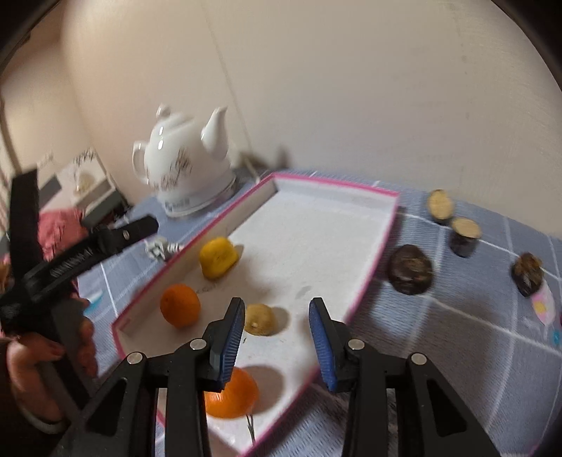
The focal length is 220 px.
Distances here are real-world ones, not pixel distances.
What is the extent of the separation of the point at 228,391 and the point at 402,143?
0.330 meters

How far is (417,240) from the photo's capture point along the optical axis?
0.630ft

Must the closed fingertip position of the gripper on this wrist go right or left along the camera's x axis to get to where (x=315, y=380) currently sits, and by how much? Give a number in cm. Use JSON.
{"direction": "right", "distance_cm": 2.7}

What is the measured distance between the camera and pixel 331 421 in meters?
0.104

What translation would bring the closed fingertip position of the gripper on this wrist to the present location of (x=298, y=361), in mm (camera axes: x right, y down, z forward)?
(15, 50, 15)

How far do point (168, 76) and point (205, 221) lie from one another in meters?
0.433

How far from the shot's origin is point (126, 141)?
833 mm

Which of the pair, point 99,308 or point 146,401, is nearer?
point 146,401

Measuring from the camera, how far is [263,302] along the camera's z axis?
0.626ft

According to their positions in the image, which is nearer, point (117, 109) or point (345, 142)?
point (345, 142)

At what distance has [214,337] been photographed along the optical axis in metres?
0.081

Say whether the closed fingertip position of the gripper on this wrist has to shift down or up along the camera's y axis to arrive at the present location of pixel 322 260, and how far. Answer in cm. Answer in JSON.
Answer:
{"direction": "up", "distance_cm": 2.1}

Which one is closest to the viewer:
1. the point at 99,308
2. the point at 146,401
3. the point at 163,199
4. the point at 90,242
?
the point at 146,401

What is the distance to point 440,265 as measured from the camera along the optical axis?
163mm

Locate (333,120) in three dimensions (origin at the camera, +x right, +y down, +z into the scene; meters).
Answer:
(0.086, -0.187, 0.278)

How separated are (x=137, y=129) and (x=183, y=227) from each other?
27.66 inches

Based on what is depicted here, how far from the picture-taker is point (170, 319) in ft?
0.556

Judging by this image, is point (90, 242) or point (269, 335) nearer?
point (90, 242)

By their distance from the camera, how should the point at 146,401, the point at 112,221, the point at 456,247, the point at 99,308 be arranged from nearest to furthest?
the point at 146,401, the point at 456,247, the point at 99,308, the point at 112,221

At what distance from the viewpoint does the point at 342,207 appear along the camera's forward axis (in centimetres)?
25.9

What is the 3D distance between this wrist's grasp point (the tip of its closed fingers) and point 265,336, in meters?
0.054

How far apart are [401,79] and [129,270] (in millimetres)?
477

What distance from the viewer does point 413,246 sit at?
0.162 m

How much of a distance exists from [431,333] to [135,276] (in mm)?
363

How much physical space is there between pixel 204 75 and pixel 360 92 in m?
0.322

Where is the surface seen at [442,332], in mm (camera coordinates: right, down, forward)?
(130, 69, 121)

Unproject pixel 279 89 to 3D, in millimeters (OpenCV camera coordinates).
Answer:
(5, -252, 286)
